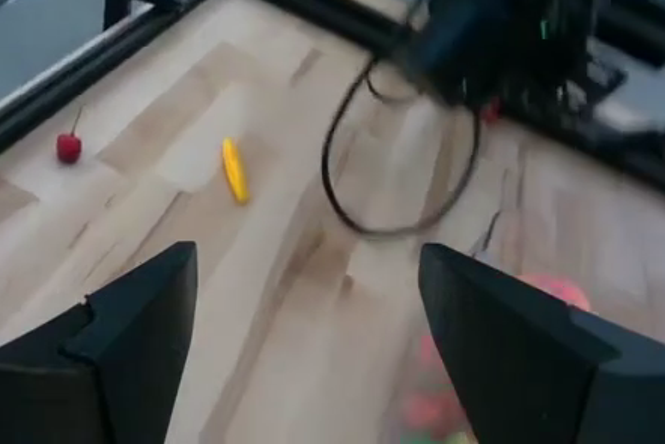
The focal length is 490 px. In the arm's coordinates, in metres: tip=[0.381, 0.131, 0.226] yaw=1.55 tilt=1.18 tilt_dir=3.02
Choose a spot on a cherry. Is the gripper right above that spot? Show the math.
Cherry: at (68, 146)
Going straight down, the gripper lands: below the image
Offset right in the image ≈ -0.123 m
Offset up in the image ≈ 0.218 m
Image right, in the arm's axes = (cos(yaw), sin(yaw)) = (cos(1.55), sin(1.55)) = (0.021, 1.000)
Image up, in the arm's axes = (-sin(yaw), cos(yaw)) = (-1.000, 0.021)
Move = offset right × image right + offset up × image up = -0.123 × (0.021, 1.000) + 0.218 × (-1.000, 0.021) = (-0.221, -0.118) m
Target = tip + move = (0.381, 0.131) + (-0.221, -0.118) = (0.160, 0.013) m
Length of the move = √((-0.221)² + (-0.118)²) = 0.251 m
Lined up (within 0.02 m)? 0.251 ≥ 0.02, so no
